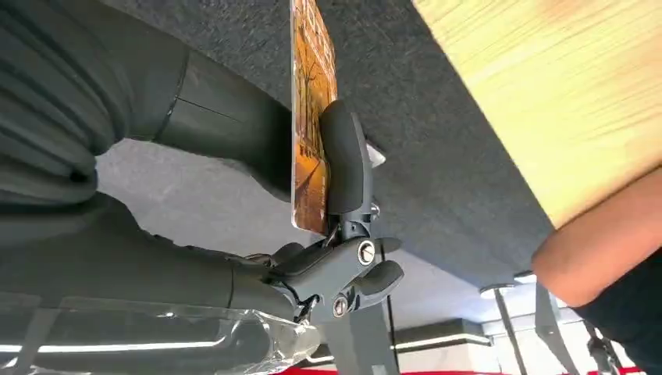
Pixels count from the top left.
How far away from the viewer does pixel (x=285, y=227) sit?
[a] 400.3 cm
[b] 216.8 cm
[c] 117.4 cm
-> b
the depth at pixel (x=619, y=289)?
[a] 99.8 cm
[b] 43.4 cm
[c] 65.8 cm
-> b
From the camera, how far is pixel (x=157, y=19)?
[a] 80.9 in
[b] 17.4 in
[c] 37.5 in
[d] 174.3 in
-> c
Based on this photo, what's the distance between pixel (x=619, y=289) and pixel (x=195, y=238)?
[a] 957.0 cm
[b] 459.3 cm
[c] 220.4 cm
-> c
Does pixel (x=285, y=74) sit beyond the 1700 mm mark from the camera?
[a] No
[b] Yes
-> a
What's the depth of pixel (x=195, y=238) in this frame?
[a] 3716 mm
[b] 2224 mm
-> b
